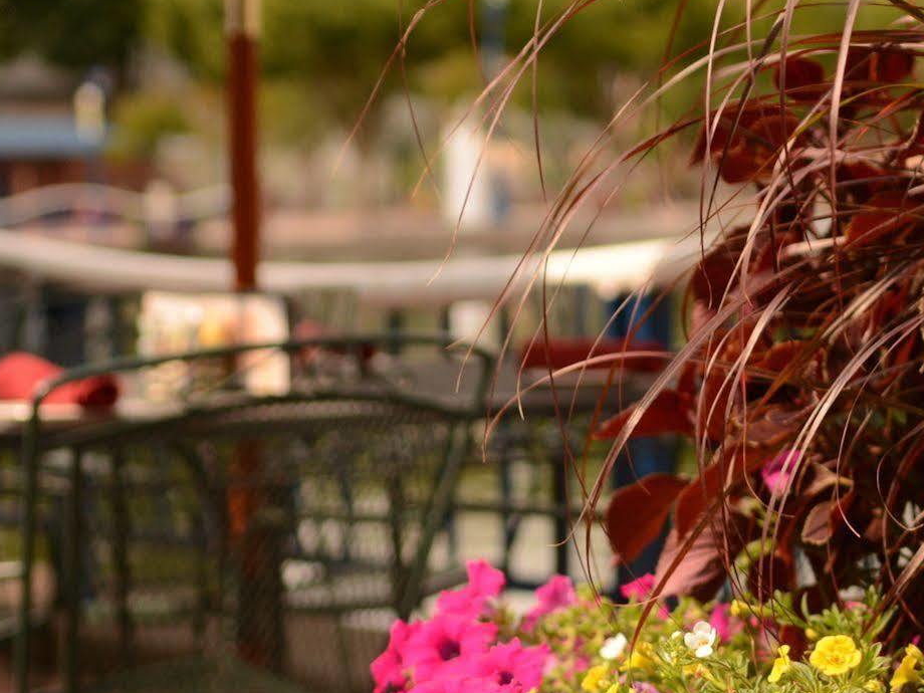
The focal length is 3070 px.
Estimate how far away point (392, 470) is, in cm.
333.7
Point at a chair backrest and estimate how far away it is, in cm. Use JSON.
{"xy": [231, 522], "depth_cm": 328.1}
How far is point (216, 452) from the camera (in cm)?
323.7
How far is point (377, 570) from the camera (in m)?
3.43
